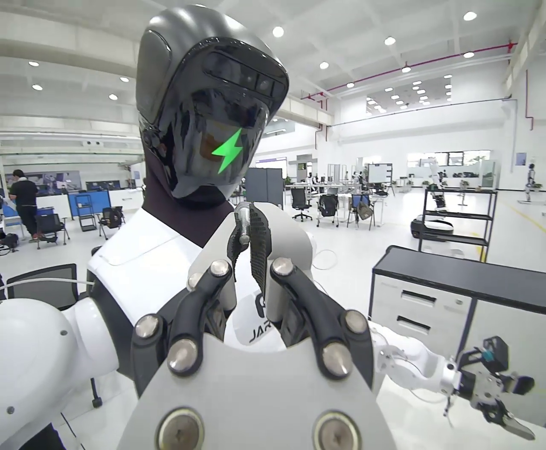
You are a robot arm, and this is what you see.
measured depth of point 288,62: 4.7 m
point 463,408 depth estimate: 0.5 m
front-most of point 73,422, point 53,92: Point 73,422
